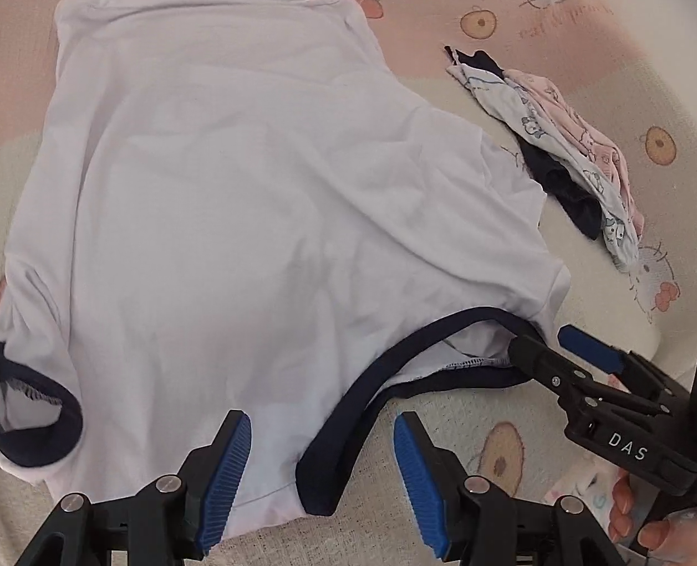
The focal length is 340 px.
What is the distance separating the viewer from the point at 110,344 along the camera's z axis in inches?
5.28

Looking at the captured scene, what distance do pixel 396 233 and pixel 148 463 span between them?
0.180 m

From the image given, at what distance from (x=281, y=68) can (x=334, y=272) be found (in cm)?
20.2

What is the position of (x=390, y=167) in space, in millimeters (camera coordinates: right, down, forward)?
(28, -77, 218)

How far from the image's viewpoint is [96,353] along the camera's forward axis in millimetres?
130

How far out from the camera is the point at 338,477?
147 millimetres

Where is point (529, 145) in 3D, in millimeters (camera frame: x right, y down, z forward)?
(215, -168, 345)

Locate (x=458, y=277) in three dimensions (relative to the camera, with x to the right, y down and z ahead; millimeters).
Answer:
(66, -5, 200)

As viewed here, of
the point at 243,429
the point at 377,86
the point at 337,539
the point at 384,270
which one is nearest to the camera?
the point at 243,429

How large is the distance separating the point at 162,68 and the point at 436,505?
33.2 cm

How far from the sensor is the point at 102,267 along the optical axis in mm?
146

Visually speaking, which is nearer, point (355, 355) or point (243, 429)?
point (243, 429)

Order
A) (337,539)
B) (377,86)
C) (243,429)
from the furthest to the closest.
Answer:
(377,86) → (337,539) → (243,429)

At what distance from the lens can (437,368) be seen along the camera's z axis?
183mm

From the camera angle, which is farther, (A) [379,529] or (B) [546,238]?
(B) [546,238]

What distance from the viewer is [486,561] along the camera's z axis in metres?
0.046

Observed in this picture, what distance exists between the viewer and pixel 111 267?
14.8cm

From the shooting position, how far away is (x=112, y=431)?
11.8cm

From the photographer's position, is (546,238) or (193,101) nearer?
(193,101)

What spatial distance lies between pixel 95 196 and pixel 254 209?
100 mm

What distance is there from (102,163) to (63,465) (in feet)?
0.583

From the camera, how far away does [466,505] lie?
0.220ft

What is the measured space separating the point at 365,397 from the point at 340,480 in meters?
0.044
